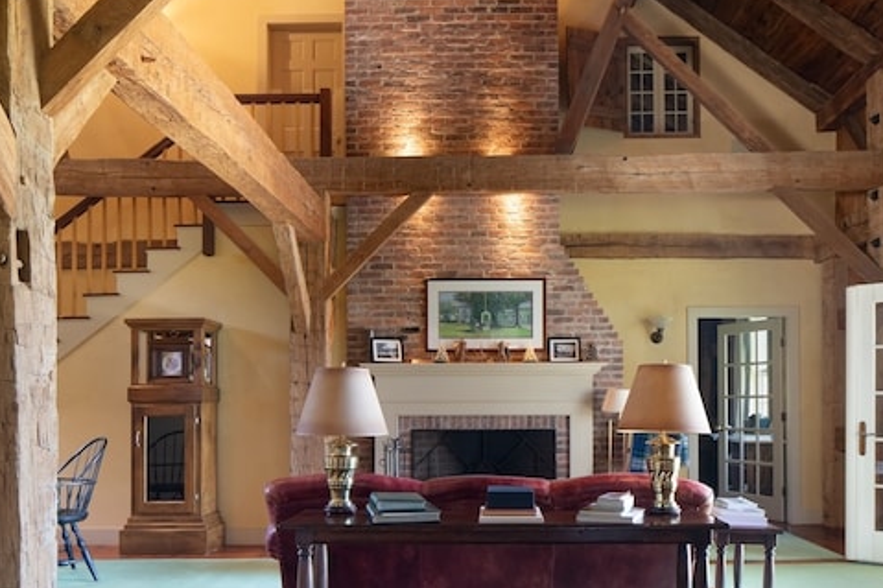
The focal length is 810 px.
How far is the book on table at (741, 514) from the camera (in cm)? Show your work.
Opposite edges: (713, 511), (765, 512)
True size ≈ 25.8 cm
Apparent size = √((765 − 713)² + (512 − 511)²) = 52 px
Depth = focal length × true size / apparent size = 810 × 25.8 / 52 = 401.9 cm
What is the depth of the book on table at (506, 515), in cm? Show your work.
Opposite edges: (478, 514), (543, 515)
True size ≈ 27.4 cm
Apparent size = √((543 − 478)² + (515 − 514)²) = 65 px
Depth = focal length × true size / apparent size = 810 × 27.4 / 65 = 341.4 cm
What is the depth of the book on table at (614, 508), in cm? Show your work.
Opposite edges: (577, 512), (644, 514)
True size ≈ 27.9 cm
Apparent size = √((644 − 577)² + (514 − 512)²) = 67 px
Depth = focal length × true size / apparent size = 810 × 27.9 / 67 = 337.3 cm
